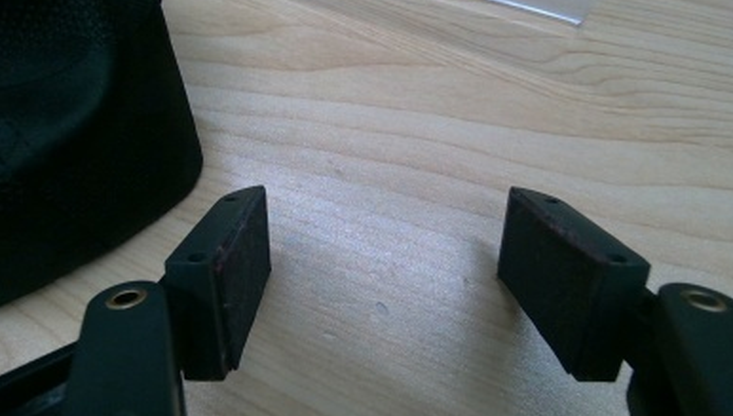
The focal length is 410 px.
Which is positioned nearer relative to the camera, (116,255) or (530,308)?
(530,308)

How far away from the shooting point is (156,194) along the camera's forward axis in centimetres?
10.6

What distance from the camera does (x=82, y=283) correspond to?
0.335 ft

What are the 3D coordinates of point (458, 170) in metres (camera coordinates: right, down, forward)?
(0.027, -0.011, 0.121)

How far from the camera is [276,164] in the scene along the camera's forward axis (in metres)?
0.121

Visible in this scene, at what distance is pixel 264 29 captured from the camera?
0.148 meters

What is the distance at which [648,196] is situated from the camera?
0.119 metres

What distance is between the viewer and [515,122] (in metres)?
0.130

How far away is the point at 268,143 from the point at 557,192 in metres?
0.085

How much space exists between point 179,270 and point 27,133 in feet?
0.163

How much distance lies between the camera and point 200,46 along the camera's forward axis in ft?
0.470

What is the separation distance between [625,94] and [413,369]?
113mm

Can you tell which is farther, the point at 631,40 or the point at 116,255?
the point at 631,40

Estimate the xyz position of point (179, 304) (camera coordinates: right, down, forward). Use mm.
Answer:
(-29, 15, 62)

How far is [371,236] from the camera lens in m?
0.111

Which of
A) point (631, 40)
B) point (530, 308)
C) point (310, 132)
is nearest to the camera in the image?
point (530, 308)

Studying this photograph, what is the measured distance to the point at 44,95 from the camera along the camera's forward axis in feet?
0.266

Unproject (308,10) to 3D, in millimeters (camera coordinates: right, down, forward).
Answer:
(-22, -75, 154)

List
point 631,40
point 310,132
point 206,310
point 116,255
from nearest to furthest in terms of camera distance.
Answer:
point 206,310 < point 116,255 < point 310,132 < point 631,40

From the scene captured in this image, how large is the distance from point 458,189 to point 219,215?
0.068 metres

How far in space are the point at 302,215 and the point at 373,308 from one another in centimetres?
3.2

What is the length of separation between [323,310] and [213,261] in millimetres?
45

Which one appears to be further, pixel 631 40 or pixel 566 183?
pixel 631 40
